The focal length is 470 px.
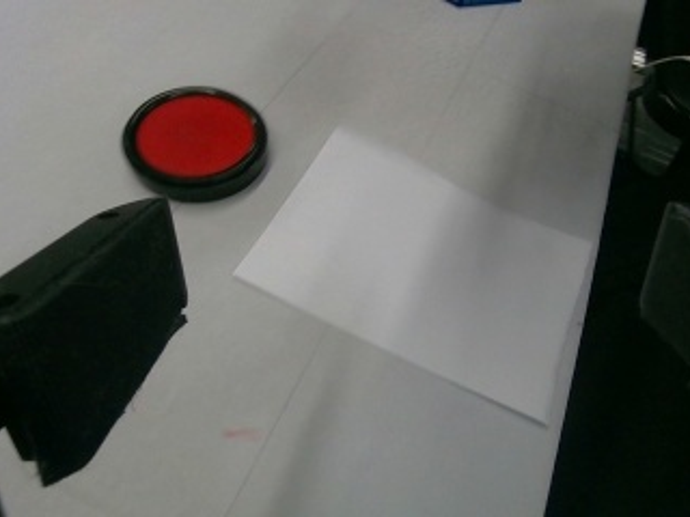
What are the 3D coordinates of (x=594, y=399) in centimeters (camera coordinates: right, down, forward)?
(11.8, 6.7, 21.2)

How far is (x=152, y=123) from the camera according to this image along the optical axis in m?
0.237

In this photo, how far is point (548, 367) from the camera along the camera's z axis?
201 mm

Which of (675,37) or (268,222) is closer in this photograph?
(268,222)

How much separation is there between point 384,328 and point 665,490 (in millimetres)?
138

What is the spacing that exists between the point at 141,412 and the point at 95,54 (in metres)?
0.211

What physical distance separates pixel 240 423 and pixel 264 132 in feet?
0.462

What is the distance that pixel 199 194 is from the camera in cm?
22.4

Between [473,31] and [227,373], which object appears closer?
[227,373]

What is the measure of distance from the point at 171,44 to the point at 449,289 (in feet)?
0.728

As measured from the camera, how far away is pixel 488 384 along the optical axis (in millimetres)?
195

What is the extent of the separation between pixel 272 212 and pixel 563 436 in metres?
0.169

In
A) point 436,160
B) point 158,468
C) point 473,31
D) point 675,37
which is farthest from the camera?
point 675,37

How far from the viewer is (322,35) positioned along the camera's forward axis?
0.306 m

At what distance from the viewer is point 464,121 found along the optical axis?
27.7 centimetres

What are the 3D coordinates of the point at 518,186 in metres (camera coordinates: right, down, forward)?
(0.097, -0.041, 0.255)

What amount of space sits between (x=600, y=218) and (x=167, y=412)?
23.4 cm

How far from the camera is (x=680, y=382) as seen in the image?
0.209 metres

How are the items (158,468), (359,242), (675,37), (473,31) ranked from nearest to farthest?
(158,468), (359,242), (473,31), (675,37)

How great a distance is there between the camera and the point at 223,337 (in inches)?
7.75

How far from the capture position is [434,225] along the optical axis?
23.6cm

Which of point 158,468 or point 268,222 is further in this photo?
point 268,222

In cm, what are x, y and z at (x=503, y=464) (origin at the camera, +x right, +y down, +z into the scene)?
(6.3, 8.1, 17.9)
